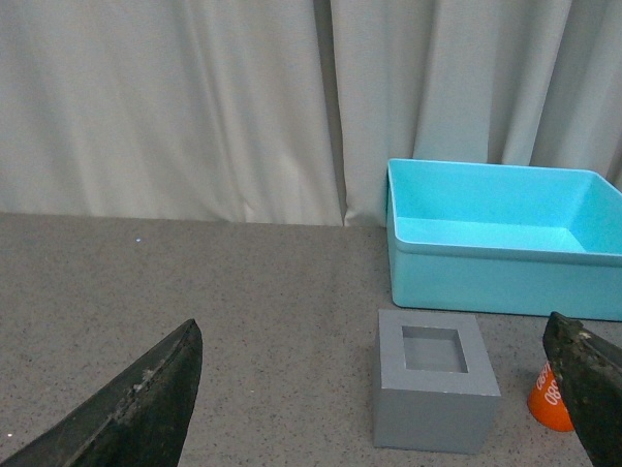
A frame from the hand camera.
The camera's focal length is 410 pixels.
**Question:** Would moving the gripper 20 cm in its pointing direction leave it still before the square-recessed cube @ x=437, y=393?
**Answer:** No

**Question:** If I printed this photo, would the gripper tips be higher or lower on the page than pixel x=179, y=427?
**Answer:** Higher

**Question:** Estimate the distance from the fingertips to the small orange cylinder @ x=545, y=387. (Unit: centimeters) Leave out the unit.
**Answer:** 33.9

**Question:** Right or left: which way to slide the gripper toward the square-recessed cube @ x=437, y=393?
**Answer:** right

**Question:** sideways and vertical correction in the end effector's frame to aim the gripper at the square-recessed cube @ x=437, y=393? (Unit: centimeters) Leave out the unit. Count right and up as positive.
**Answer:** [7.2, -18.0]

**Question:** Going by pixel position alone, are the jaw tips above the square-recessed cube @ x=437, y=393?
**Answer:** Yes

